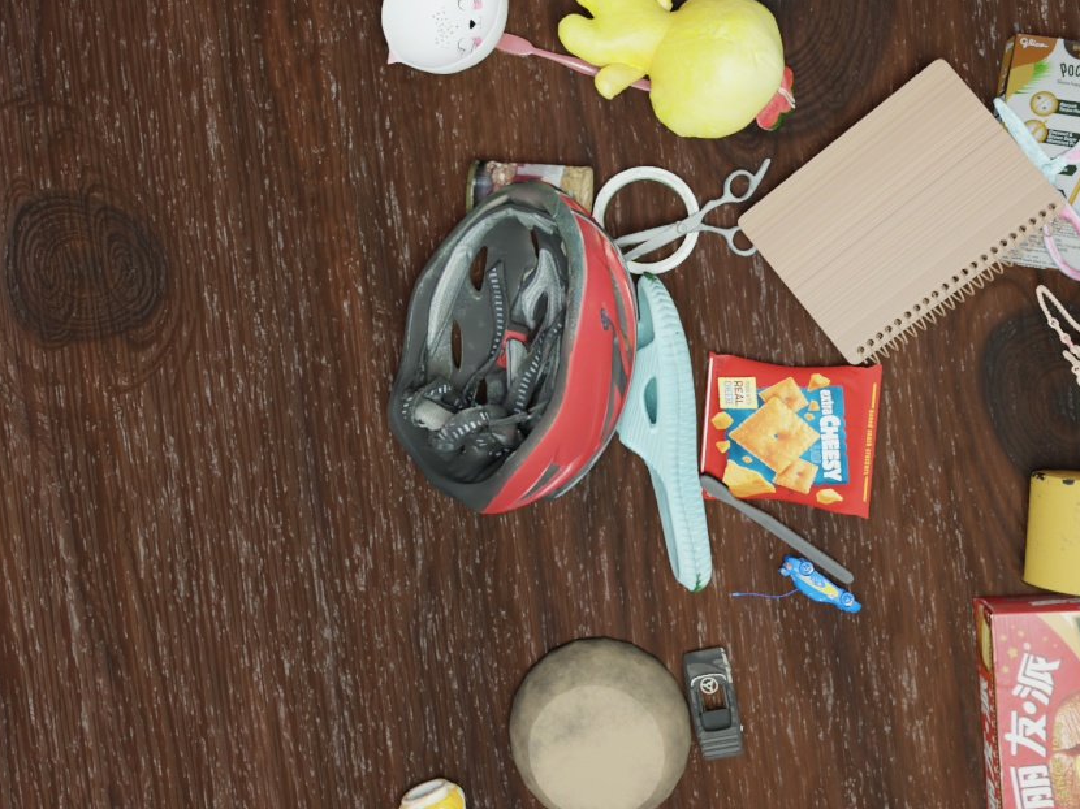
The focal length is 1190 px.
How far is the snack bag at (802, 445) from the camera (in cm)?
102.8
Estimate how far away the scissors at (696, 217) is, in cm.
102.4
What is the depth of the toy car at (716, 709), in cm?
103.1
